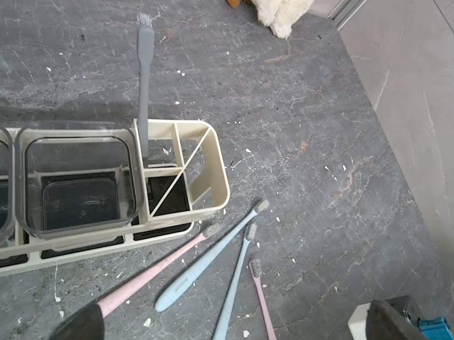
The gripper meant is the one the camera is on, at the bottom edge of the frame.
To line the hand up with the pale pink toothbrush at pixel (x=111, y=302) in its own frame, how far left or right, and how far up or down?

11.9cm to the left; 13.6cm down

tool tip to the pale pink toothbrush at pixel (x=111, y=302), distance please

21.4cm

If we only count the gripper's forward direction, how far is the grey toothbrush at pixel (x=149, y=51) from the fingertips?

12.6cm

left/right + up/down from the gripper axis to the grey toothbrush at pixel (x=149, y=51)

5.6cm to the left; 7.2cm up

